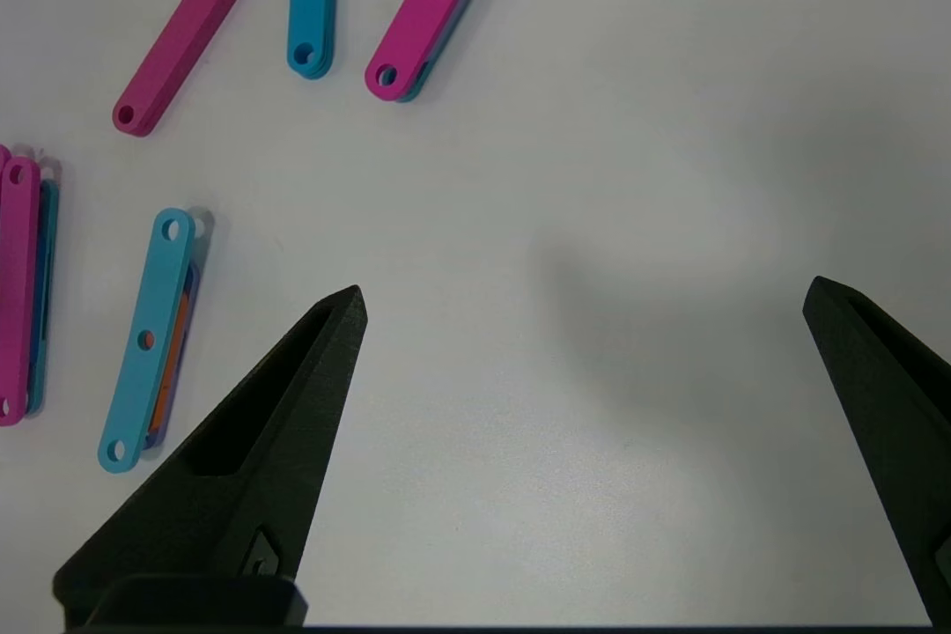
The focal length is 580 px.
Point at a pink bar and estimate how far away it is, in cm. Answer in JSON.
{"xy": [22, 173], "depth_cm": 28.0}
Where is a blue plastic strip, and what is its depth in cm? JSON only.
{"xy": [171, 249], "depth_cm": 25.0}
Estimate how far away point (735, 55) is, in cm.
21.2
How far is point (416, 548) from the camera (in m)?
0.226
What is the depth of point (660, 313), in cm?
21.1
